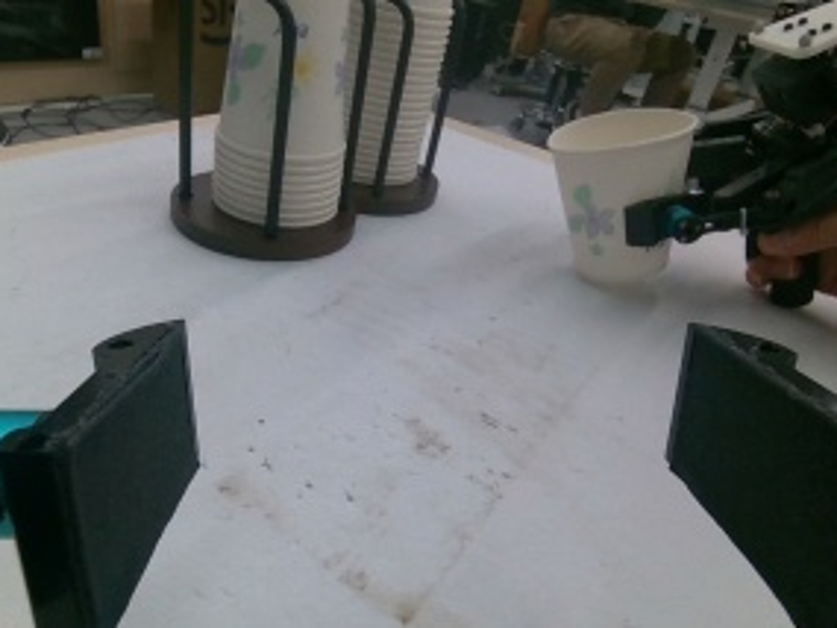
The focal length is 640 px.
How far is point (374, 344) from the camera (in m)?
0.291
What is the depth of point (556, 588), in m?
0.195
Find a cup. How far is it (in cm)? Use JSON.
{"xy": [621, 189], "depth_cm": 33.7}
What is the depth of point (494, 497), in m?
0.224
